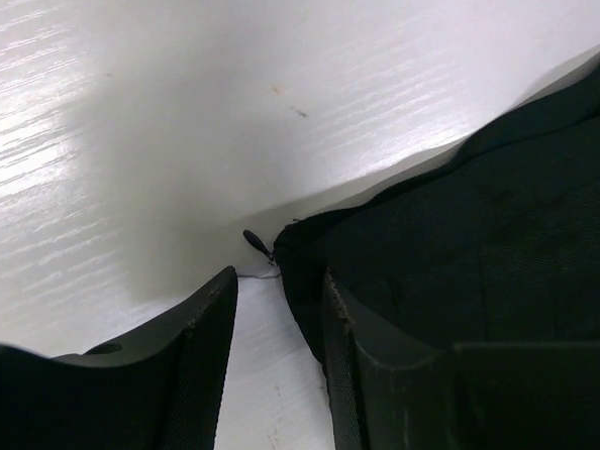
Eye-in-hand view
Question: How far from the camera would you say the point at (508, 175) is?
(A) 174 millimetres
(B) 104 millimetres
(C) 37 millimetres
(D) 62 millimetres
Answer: (A) 174 millimetres

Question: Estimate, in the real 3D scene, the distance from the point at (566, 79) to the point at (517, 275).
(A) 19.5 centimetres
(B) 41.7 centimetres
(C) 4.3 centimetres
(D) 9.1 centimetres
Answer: (D) 9.1 centimetres

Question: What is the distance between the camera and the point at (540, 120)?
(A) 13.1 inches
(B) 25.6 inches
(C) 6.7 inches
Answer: (C) 6.7 inches

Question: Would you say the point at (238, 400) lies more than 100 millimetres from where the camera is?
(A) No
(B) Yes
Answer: (B) Yes

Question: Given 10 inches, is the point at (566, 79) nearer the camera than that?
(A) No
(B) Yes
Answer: (B) Yes

